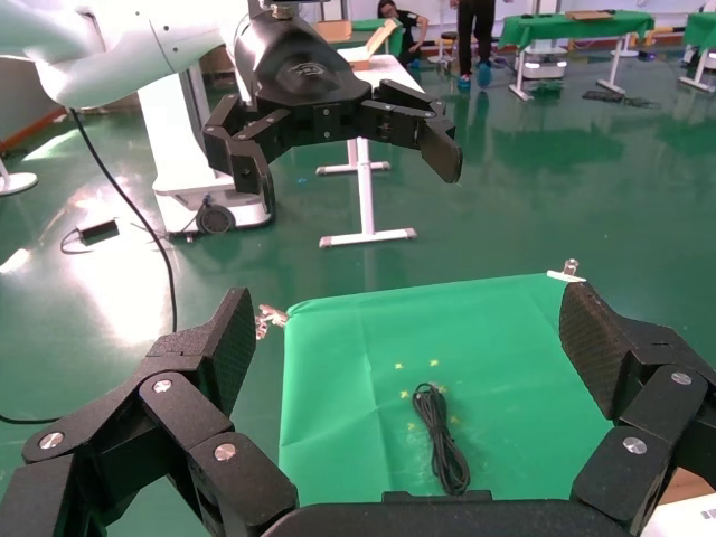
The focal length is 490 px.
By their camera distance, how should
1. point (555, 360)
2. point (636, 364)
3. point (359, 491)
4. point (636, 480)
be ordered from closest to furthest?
1. point (636, 480)
2. point (636, 364)
3. point (359, 491)
4. point (555, 360)

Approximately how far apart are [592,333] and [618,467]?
0.193 feet

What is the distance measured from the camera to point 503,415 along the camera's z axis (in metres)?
0.704

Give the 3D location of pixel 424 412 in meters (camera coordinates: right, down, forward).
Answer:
(0.097, 0.208, 0.700)

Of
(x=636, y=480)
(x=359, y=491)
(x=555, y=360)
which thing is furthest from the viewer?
(x=555, y=360)

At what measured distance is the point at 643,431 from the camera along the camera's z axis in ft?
0.265

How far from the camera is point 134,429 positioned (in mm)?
97

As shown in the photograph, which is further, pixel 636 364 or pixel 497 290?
pixel 497 290

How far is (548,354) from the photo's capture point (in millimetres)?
801

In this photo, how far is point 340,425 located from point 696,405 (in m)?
0.654

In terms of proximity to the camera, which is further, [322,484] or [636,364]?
[322,484]

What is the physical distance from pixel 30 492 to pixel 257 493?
0.116 feet

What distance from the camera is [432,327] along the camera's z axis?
0.875 metres

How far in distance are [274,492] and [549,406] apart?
725 mm

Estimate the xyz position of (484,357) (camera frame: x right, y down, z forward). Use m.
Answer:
(0.212, 0.148, 0.803)

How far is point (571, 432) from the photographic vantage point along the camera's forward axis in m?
0.673

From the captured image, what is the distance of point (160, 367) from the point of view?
108mm

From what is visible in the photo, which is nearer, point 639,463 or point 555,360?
point 639,463

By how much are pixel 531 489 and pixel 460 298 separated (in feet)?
1.313

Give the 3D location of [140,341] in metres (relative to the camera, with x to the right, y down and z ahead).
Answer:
(-0.803, 0.271, 1.825)

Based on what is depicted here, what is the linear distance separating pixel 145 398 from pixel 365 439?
62.7 cm

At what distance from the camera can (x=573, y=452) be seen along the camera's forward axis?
0.646 meters

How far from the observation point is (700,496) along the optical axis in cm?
57.3
